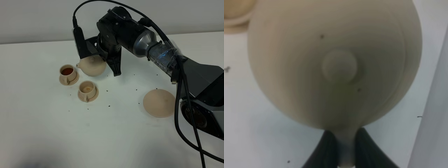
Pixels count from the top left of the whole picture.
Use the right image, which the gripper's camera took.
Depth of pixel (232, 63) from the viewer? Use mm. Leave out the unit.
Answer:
203
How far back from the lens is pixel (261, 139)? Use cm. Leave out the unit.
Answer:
24
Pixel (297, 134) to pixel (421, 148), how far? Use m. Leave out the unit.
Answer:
0.23
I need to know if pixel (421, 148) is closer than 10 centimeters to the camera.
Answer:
no
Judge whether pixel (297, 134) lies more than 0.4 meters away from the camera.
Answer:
no
